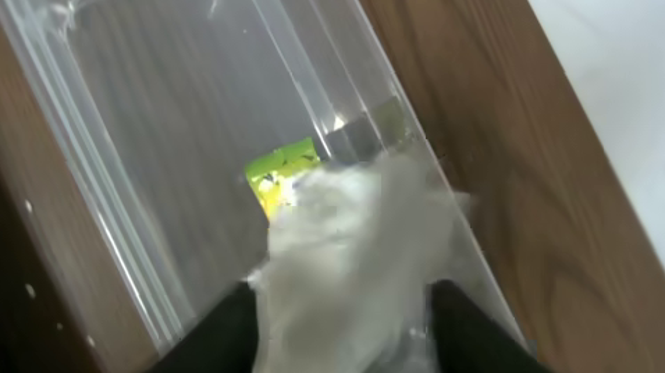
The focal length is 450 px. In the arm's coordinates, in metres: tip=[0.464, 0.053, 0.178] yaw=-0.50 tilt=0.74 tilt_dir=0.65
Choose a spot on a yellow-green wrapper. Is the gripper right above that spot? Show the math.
Yellow-green wrapper: at (278, 170)
Spot straight below the gripper: (226, 263)
Error right in the picture ≈ 0.022 m
Error up in the picture ≈ 0.051 m
Picture right, in the arm's axes = (cos(yaw), sin(yaw)) = (cos(-0.50), sin(-0.50)) = (0.878, -0.479)
Picture up, in the arm's axes = (-sin(yaw), cos(yaw)) = (0.479, 0.878)
Move = error right × picture right + error up × picture up = 0.022 × (0.878, -0.479) + 0.051 × (0.479, 0.878) = (0.044, 0.034) m
Target = tip + move = (0.464, 0.053) + (0.044, 0.034) = (0.508, 0.087) m
Distance to move = √(0.044² + 0.034²) = 0.056 m
Lined up (within 0.02 m)? 0.056 ≥ 0.02, so no
